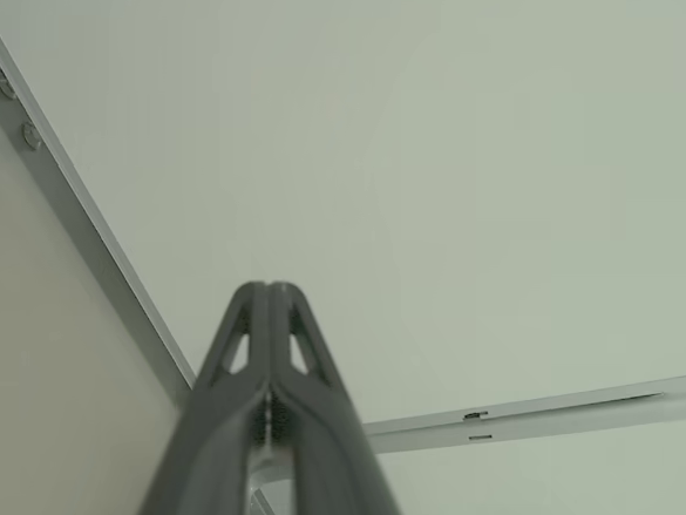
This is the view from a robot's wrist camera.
<question>What's the z-distance of the point at x=489, y=36 from the camera (inches)? Leave out the unit.</question>
<answer>23.7</answer>
<question>How far does the camera sit from the point at x=403, y=268 (inches)? Leave out the unit.</question>
<answer>29.9</answer>
<question>If I'm looking through this camera, how far away is the point at x=658, y=456 (inches)? Leave out the unit.</question>
<answer>36.4</answer>
<question>Compute the depth of the point at x=532, y=0 in camera coordinates. (Unit: inches) Leave out the unit.</question>
<answer>22.9</answer>
